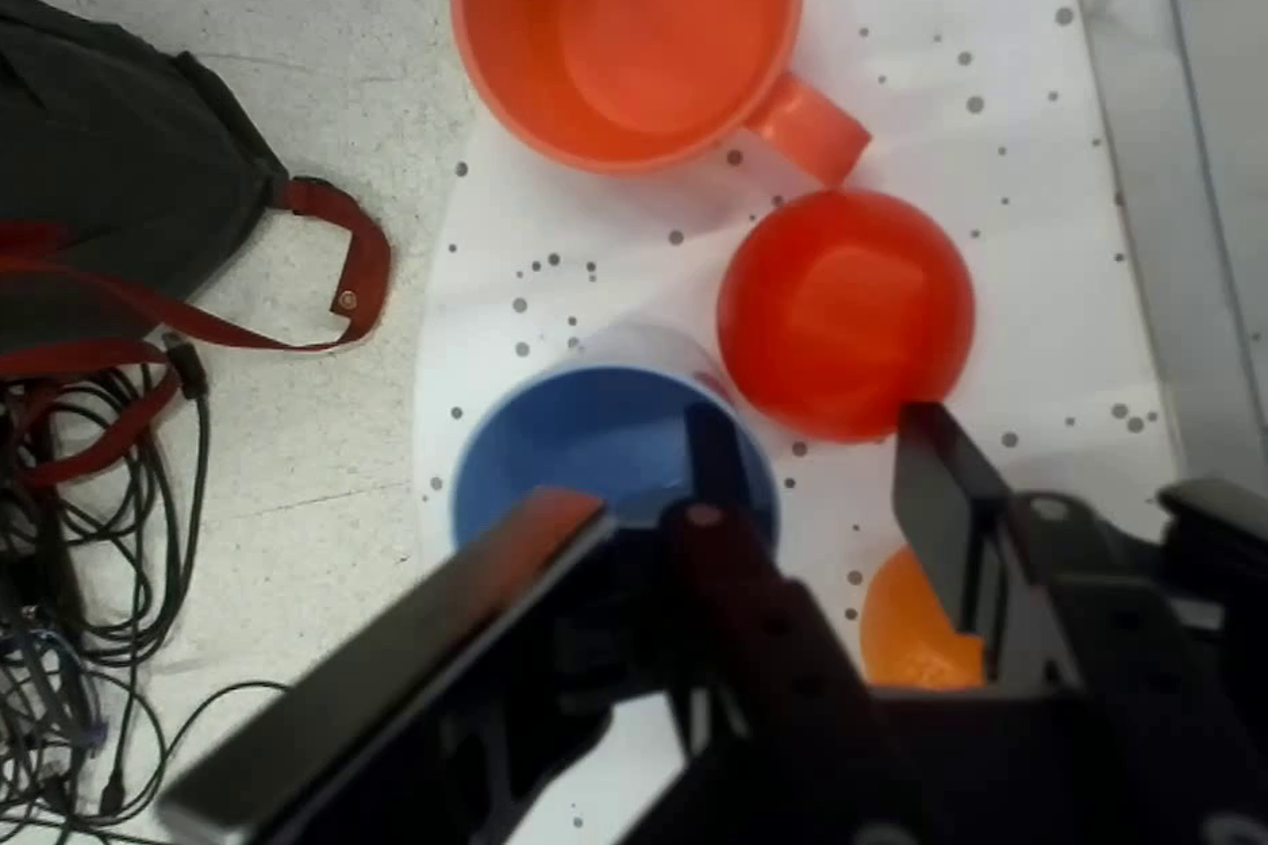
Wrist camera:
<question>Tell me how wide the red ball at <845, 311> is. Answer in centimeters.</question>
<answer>~4.5 centimeters</answer>
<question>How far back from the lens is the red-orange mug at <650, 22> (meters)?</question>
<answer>~0.194 meters</answer>
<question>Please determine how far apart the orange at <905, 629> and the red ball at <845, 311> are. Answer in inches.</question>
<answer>~2.3 inches</answer>
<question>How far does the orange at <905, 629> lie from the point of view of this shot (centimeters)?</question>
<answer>~17.7 centimeters</answer>
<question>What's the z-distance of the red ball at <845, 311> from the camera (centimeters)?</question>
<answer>~16.6 centimeters</answer>
